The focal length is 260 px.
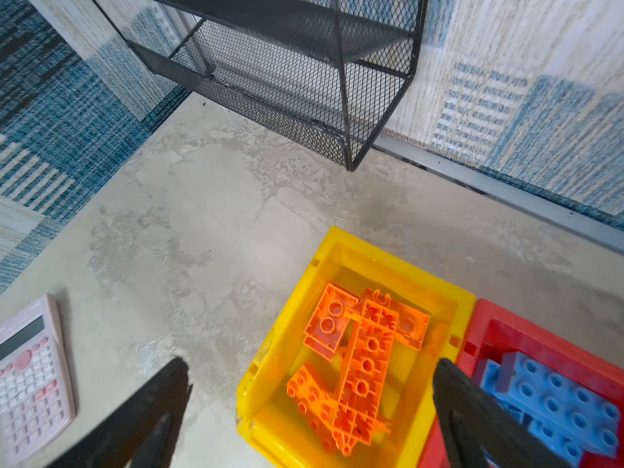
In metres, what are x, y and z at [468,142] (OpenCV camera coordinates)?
(0.184, -0.100, 0.310)

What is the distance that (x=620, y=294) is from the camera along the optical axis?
239 mm

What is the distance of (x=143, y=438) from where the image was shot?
0.073m

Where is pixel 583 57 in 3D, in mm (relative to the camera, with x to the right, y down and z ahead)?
(207, -126, 200)

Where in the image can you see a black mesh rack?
(284, 61)

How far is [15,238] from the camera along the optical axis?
408 millimetres

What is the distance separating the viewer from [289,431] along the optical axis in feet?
0.730

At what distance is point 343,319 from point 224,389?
144mm

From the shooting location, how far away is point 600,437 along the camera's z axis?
17.4 centimetres

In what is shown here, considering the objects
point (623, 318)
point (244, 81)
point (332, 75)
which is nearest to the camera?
point (623, 318)

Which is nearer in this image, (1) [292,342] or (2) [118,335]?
(1) [292,342]

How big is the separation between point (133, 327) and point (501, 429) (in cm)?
36.2

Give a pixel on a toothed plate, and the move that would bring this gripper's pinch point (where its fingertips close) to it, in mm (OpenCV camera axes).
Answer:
(367, 365), offset (48, 52, 123)

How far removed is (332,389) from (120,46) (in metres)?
0.539

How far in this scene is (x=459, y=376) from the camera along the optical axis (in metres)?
0.084

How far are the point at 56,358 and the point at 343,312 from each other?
333 millimetres

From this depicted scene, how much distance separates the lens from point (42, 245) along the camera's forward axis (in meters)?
0.441

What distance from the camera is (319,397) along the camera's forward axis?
0.757 ft

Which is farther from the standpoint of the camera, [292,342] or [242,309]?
[242,309]
